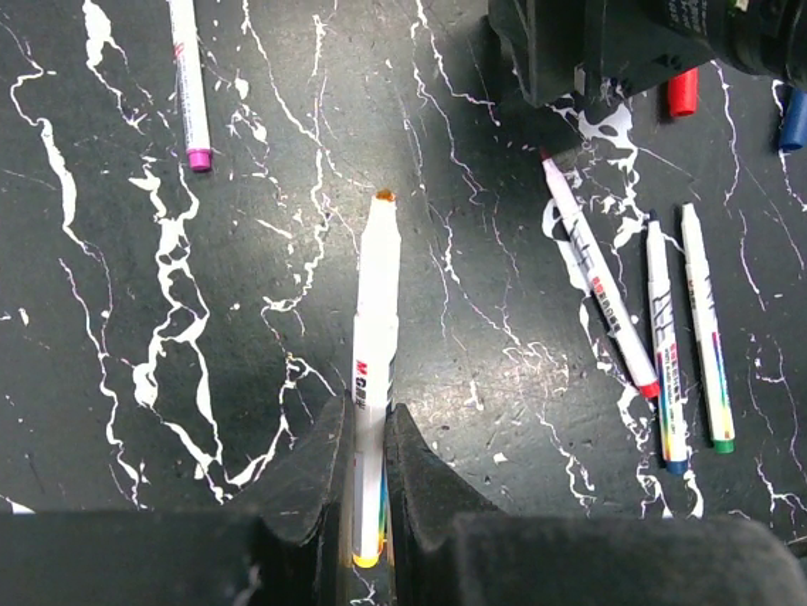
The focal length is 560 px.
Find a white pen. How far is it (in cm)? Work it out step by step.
Pixel: (697, 263)
Edge pixels: (687, 205), (726, 453)
Span in the image = √((726 − 687)² + (453 − 205)²) = 251 px
Physical span ≈ 12.7 cm
Distance from the camera = focal length × physical span / span in the image = 560 × 12.7 / 251 = 28.3 cm
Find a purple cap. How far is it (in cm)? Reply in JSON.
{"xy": [199, 156], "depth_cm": 24.9}
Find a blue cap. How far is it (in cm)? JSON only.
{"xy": [799, 119], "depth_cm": 27.0}
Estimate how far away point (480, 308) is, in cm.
27.4
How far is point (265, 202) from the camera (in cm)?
26.1
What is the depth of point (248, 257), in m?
0.263
